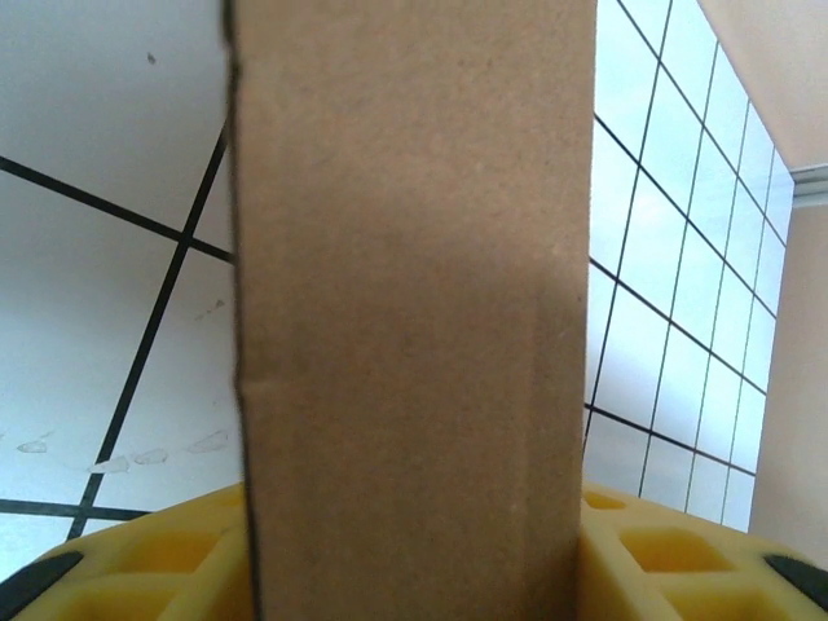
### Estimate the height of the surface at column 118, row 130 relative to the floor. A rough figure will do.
Its height is 0 cm.

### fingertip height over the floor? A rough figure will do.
I'd estimate 13 cm.

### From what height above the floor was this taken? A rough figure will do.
It's 20 cm up.

